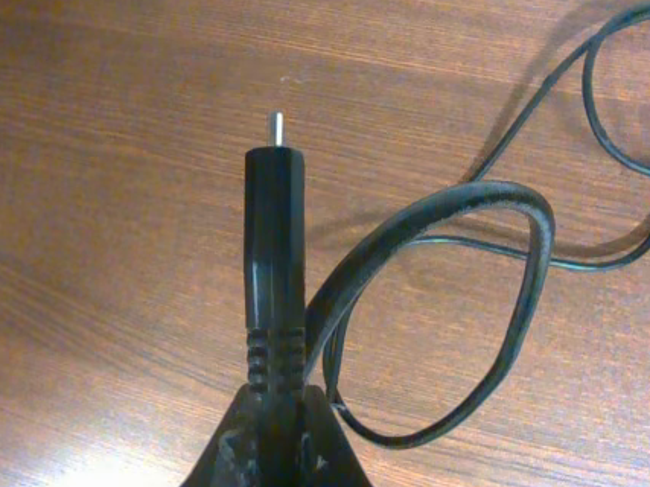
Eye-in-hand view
<question>So how far away from us is the spot at pixel [79, 204] in this picture (mm)? Leave out the unit.</question>
<answer>401</answer>
<question>How far is the spot at pixel [582, 401] located from the spot at pixel [390, 125] (mm)? Leave out the unit.</question>
<answer>229</answer>
<question>Tell me the distance from the camera to the spot at pixel [218, 289]. I need it in mm. Leave out the unit.</question>
<answer>377</answer>
<question>Let me know the depth of the spot at pixel [390, 125]. I need it in mm. Leave out the unit.</question>
<answer>374</answer>
<question>Tell me if the spot at pixel [582, 401] is farther away than the spot at pixel [293, 75]. Answer yes or no.</question>
<answer>No</answer>
